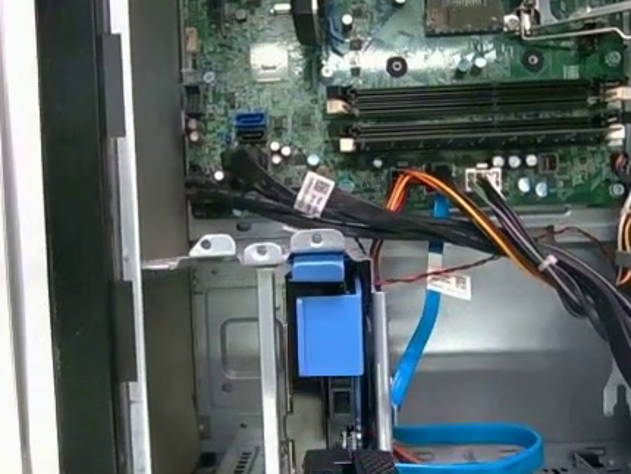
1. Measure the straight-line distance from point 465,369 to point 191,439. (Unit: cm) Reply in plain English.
Straight-line distance, point 465,369 to point 191,439: 16 centimeters.
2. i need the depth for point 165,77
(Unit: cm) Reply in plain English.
Point 165,77 appears at a camera distance of 29 centimeters.
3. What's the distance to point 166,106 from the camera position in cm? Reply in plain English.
The distance from the camera to point 166,106 is 29 centimeters.
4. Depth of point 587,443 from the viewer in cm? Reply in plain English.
Judging by eye, point 587,443 is 34 centimeters from the camera.
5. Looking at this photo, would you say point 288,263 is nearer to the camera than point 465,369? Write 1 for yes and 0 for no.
1
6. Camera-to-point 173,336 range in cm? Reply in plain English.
From the viewpoint of this photo, point 173,336 is 30 centimeters away.
